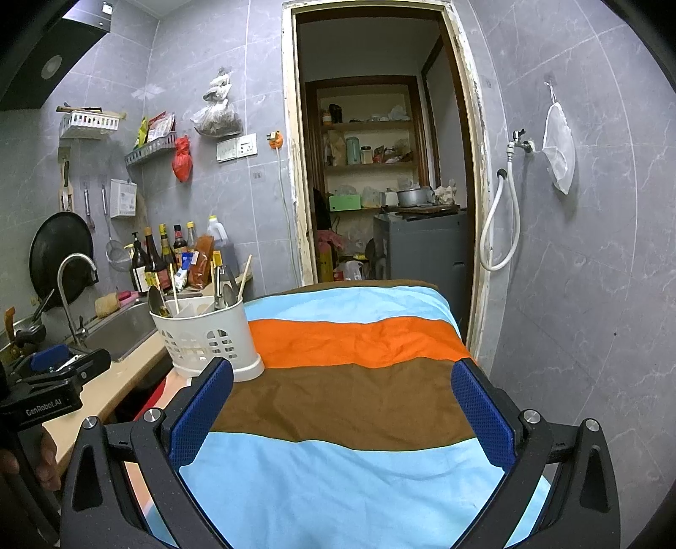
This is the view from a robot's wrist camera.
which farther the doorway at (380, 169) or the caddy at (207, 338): the doorway
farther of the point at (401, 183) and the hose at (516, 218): the point at (401, 183)
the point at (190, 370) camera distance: 14.9 inches
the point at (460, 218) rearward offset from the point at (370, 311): 27.3 inches
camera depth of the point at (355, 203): 79.3 inches
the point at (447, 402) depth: 11.4 inches
